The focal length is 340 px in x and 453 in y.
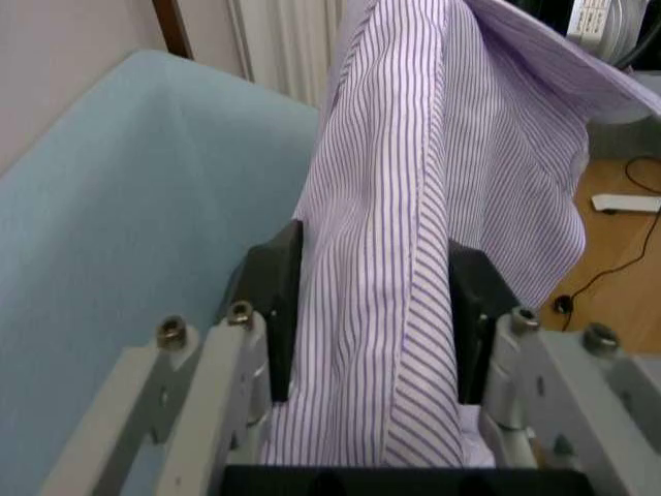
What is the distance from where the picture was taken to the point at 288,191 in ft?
2.28

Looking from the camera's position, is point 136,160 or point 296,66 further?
point 296,66

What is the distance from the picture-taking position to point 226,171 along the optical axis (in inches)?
26.50

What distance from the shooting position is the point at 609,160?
1.31 meters

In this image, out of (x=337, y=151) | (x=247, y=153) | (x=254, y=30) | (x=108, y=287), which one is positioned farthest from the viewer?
(x=254, y=30)

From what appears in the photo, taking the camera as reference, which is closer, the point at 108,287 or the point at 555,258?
the point at 555,258

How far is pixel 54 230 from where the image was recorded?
1.302ft

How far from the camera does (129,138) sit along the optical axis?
51.1 cm

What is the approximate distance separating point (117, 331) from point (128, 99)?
10.71 inches

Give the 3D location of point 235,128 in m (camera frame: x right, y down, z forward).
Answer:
(-0.172, -0.171, 0.626)

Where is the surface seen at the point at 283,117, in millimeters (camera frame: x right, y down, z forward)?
(-83, -186, 624)

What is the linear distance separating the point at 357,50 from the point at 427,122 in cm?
4.4

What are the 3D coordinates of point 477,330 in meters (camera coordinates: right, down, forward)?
(0.045, 0.018, 0.100)

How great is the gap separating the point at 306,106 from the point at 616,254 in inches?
43.74

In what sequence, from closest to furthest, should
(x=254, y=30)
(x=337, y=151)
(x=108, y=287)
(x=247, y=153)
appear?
(x=337, y=151), (x=108, y=287), (x=247, y=153), (x=254, y=30)

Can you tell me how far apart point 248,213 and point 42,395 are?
427mm

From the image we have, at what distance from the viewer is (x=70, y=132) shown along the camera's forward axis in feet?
1.51

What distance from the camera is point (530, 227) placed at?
192 millimetres

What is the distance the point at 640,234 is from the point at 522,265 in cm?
132.4

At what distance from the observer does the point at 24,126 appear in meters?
0.43

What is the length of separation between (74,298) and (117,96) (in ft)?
0.82

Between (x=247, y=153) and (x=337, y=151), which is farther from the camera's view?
(x=247, y=153)

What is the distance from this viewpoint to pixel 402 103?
12.7 centimetres
